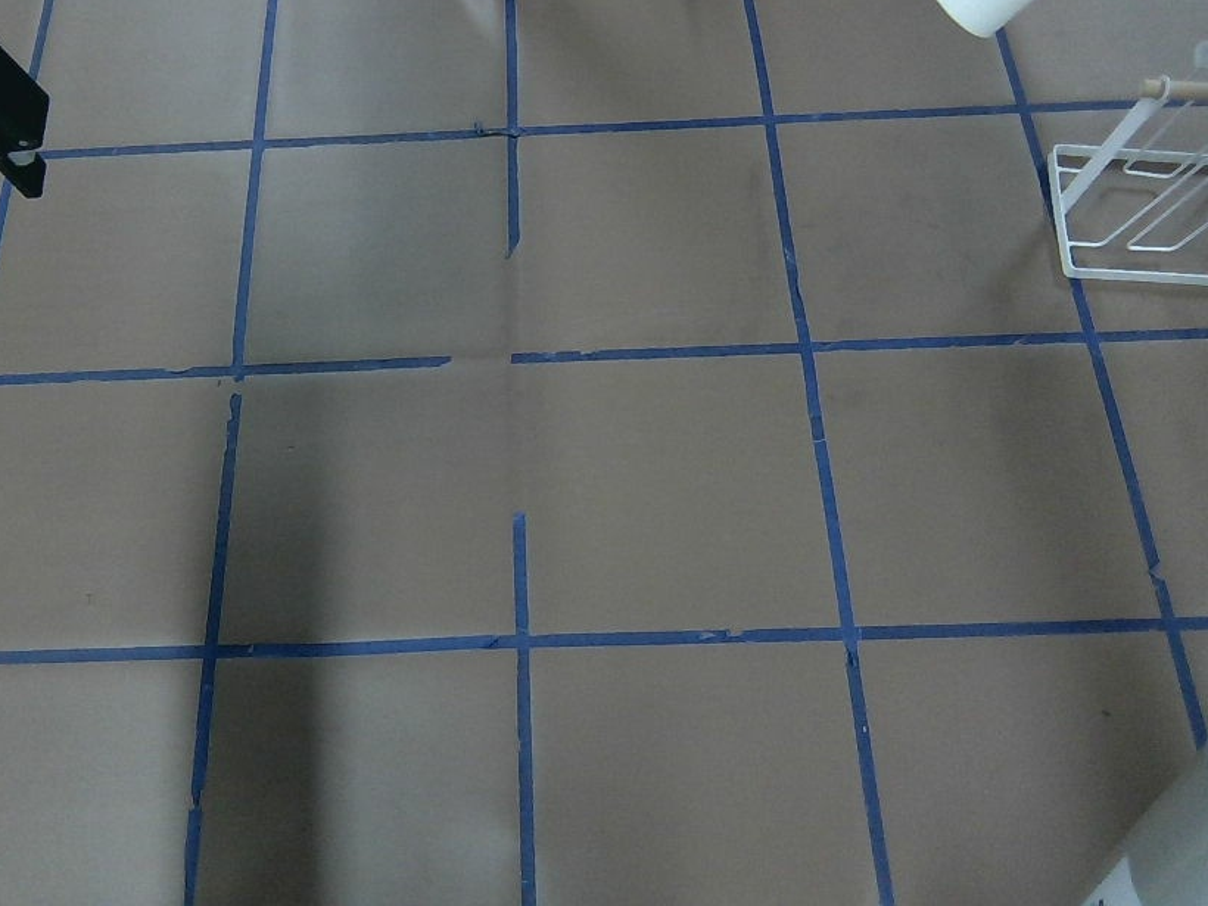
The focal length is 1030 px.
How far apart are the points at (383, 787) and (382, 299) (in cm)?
40.2
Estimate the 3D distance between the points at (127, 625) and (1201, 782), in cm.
69.8
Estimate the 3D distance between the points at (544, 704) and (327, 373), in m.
0.33
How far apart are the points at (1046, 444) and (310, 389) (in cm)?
60.6
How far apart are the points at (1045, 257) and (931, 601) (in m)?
0.34
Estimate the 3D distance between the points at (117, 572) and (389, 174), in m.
0.43
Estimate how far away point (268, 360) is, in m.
0.90
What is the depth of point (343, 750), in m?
0.76
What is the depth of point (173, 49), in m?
1.05
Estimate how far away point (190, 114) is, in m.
1.01
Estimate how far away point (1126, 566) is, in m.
0.79
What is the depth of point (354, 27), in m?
1.04
